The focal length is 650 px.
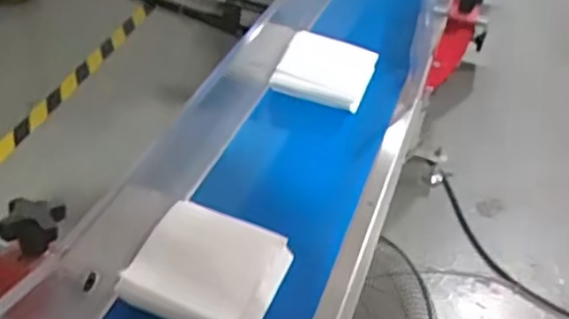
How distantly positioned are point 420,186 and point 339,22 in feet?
3.199

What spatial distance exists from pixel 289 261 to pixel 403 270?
0.633m

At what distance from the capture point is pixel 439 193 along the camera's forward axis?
1935 mm

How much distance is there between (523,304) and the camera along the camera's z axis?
5.281ft

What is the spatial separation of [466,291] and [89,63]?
4.632ft

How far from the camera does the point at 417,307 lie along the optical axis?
116.4 centimetres

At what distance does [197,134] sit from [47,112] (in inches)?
36.99

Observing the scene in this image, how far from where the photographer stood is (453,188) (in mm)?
1946

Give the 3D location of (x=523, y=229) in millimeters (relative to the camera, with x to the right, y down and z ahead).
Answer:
(716, 210, 1928)

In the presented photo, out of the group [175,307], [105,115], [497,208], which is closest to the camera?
[175,307]

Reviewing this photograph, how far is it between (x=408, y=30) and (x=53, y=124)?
1329 millimetres

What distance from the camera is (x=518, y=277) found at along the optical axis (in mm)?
1667

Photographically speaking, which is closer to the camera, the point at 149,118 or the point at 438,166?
the point at 438,166

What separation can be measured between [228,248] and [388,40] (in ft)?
1.939

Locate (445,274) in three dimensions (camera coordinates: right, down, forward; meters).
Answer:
(0.409, 0.292, 1.645)

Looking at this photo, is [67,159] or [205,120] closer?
[205,120]

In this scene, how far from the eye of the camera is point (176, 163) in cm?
124.0

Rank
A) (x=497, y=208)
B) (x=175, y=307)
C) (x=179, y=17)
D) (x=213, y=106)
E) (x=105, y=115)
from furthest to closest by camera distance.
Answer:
(x=179, y=17), (x=105, y=115), (x=497, y=208), (x=213, y=106), (x=175, y=307)

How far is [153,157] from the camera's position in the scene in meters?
1.238

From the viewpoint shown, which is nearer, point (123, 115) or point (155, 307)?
point (155, 307)

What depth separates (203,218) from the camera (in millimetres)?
561

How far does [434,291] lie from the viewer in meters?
1.618

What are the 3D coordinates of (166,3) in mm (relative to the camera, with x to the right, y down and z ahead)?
(-443, -588, 2464)
